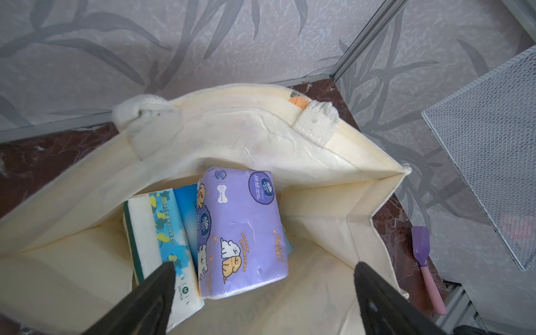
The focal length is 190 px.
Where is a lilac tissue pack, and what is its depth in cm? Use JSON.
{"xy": [243, 261], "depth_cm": 20.5}
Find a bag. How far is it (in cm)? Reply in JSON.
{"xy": [248, 127], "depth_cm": 21.2}
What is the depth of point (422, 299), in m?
0.495
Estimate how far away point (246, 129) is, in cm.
21.4
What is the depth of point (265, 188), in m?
0.266
